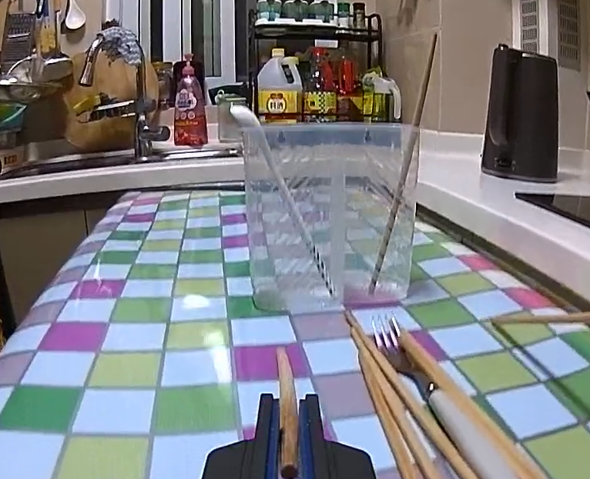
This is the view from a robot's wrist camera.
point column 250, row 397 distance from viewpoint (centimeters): 27.6
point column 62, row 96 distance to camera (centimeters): 128.2
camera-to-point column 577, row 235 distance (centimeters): 43.7
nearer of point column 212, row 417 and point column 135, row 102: point column 212, row 417
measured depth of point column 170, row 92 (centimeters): 138.8
